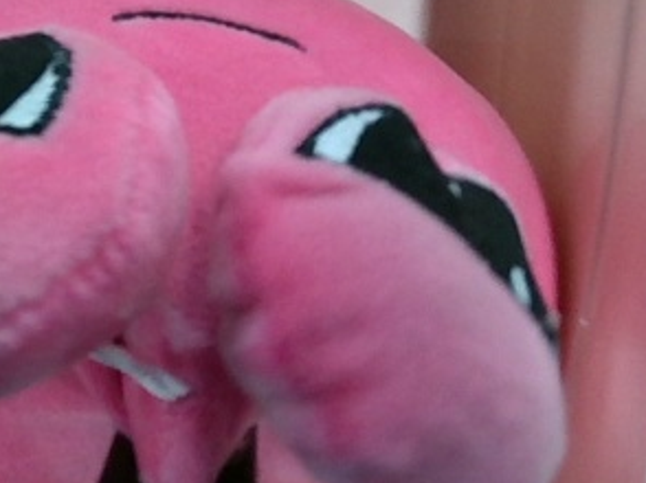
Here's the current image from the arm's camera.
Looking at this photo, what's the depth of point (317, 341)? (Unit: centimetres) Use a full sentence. Seen from the camera, point (317, 341) lies at a depth of 11.0cm.
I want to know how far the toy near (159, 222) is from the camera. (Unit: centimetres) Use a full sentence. The toy near (159, 222) appears at a camera distance of 11.1cm.
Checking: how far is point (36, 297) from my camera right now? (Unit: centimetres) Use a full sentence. Along the camera's viewing axis, point (36, 297) is 10.1cm out.
